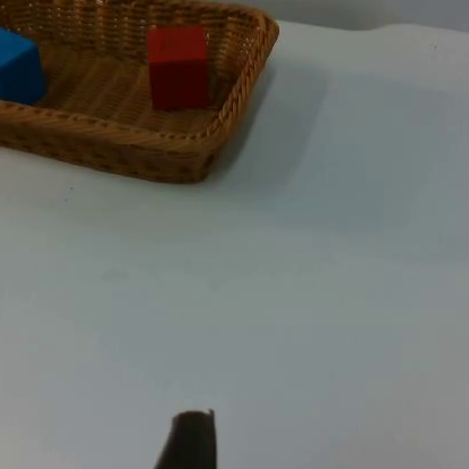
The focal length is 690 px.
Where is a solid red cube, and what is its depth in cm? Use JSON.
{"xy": [177, 49], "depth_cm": 57.8}
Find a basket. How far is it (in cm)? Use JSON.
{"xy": [94, 119], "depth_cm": 52.0}
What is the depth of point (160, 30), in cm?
59.6
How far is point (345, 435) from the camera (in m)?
0.42
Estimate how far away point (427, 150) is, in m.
0.58
